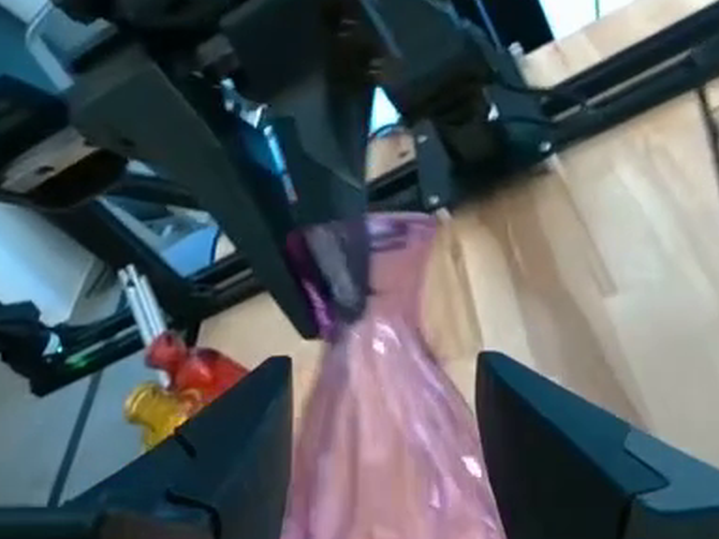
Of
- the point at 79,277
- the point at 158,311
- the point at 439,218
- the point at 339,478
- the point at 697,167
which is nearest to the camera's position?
the point at 339,478

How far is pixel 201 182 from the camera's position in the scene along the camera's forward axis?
0.15 m

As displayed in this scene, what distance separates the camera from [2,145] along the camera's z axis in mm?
164

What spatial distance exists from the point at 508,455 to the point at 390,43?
11.2 cm

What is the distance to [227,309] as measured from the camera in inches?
26.78

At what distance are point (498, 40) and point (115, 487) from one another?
93.4 centimetres

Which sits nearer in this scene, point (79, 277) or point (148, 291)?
point (148, 291)

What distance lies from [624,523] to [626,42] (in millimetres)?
630

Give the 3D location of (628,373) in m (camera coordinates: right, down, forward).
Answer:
(0.167, 0.065, 0.385)

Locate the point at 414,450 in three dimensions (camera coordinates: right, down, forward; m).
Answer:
(0.012, 0.040, 0.135)

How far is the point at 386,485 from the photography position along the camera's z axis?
0.13 meters

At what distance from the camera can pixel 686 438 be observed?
1.124 ft

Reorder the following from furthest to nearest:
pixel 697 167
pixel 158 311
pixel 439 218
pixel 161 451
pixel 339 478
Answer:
pixel 158 311 > pixel 439 218 > pixel 697 167 > pixel 339 478 > pixel 161 451

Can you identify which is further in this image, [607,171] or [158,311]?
[158,311]

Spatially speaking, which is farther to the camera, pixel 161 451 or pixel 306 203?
pixel 306 203

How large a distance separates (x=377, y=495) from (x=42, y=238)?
138.02 inches

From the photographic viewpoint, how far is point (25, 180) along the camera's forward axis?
18.1 centimetres

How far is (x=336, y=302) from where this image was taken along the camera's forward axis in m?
0.14

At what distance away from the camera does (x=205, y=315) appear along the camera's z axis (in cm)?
68.9

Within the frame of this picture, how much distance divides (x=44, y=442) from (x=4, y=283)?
98.5 cm

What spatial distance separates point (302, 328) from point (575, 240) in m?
0.38

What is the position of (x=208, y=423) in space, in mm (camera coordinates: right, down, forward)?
(-19, 19, 75)

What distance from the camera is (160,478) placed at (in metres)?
0.06
